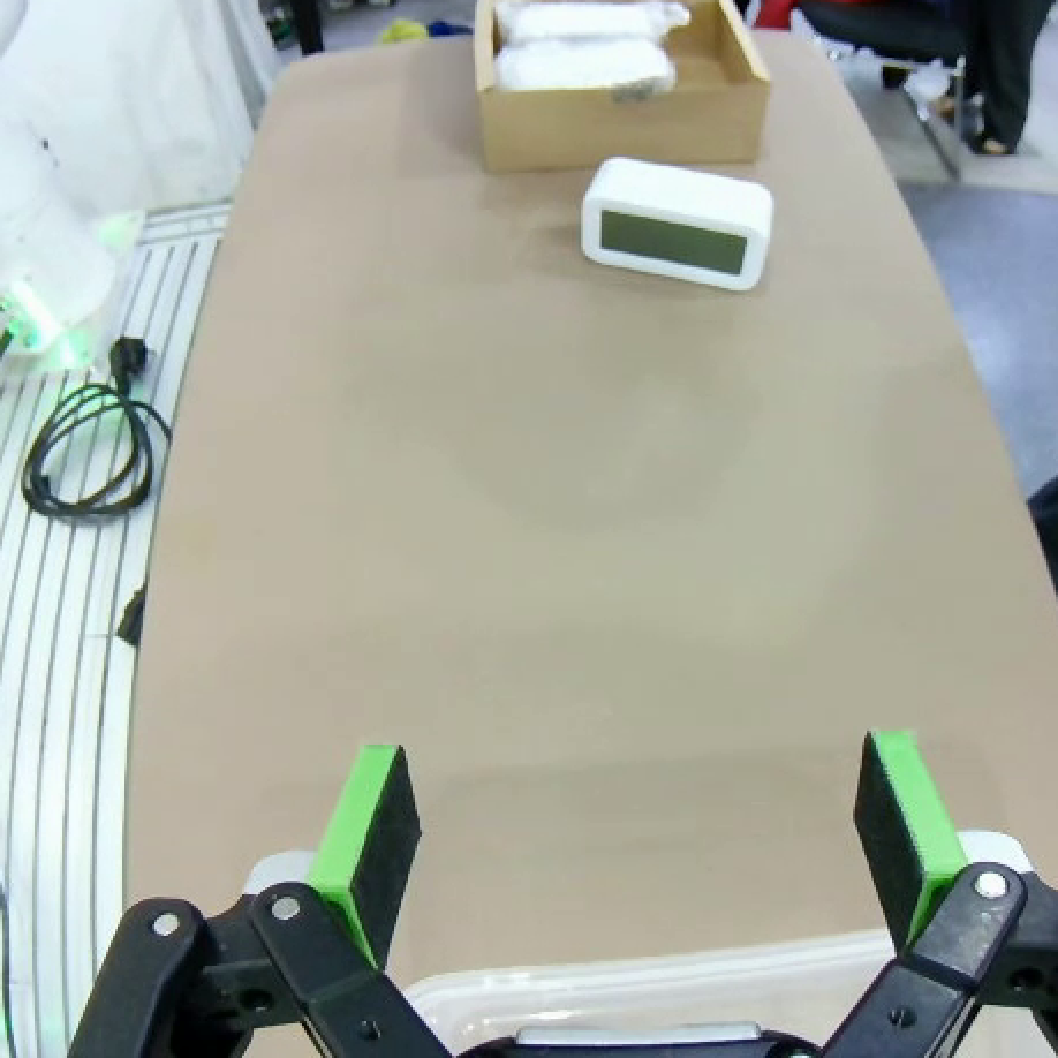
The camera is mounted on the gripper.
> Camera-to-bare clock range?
57.5 cm
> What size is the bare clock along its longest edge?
13.5 cm
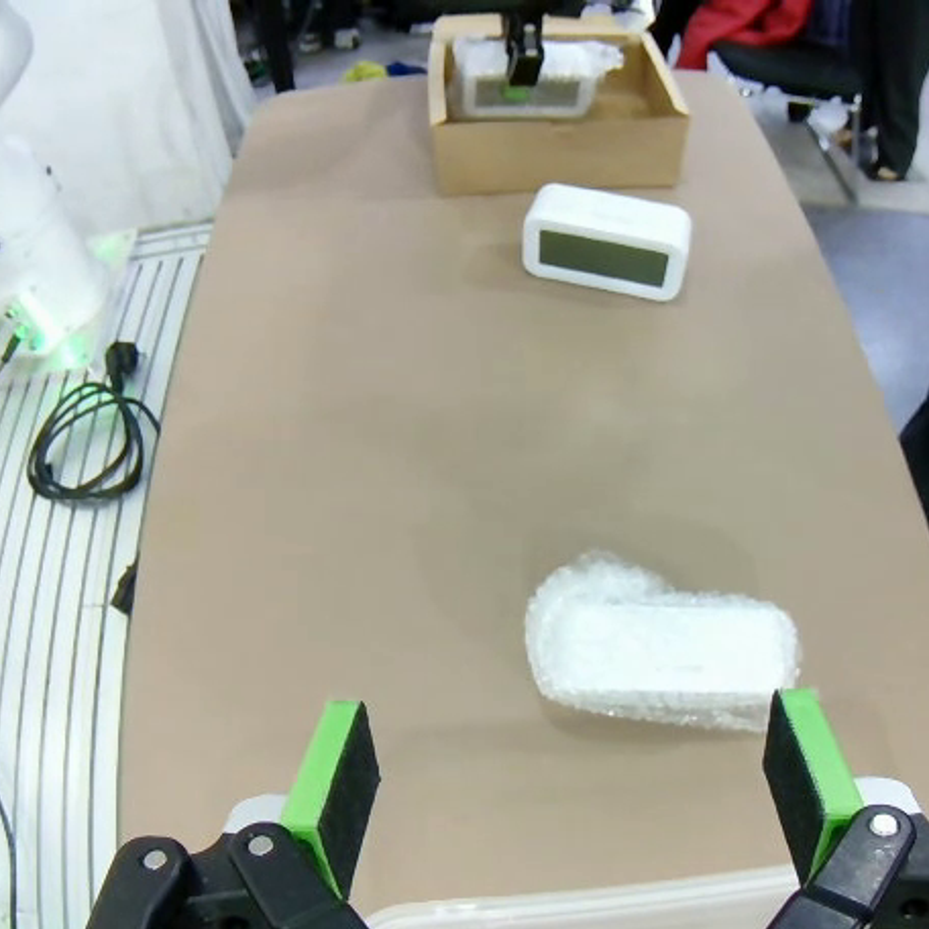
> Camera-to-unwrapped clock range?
57.4 cm
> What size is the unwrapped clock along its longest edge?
13.5 cm
